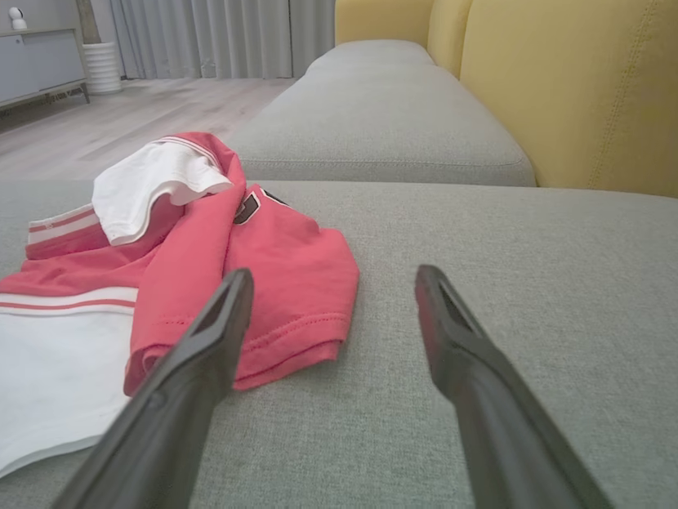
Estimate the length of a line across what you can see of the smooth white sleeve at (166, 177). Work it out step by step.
Real size ≈ 10.3 cm
Endpoints: (98, 217), (204, 156)
Apparent size = √((204 − 98)² + (217 − 156)²) = 122 px
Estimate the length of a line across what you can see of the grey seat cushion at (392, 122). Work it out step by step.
Real size ≈ 49.7 cm
Endpoints: (252, 119), (500, 125)
Apparent size = √((500 − 252)² + (125 − 119)²) = 248 px
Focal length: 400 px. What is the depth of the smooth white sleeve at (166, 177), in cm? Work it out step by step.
Distance = focal length × real size ÷ apparent size = 400 × 10.3 ÷ 122 = 33.8 cm
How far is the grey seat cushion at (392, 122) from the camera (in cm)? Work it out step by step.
Distance = focal length × real size ÷ apparent size = 400 × 49.7 ÷ 248 = 80.2 cm
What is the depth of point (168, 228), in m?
0.304
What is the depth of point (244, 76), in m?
3.734
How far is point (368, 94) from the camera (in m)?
0.947
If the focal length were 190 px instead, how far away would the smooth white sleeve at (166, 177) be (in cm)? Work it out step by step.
Distance = focal length × real size ÷ apparent size = 190 × 10.3 ÷ 122 = 16.0 cm
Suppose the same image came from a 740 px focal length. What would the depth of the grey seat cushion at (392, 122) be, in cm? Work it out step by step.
Distance = focal length × real size ÷ apparent size = 740 × 49.7 ÷ 248 = 148.3 cm
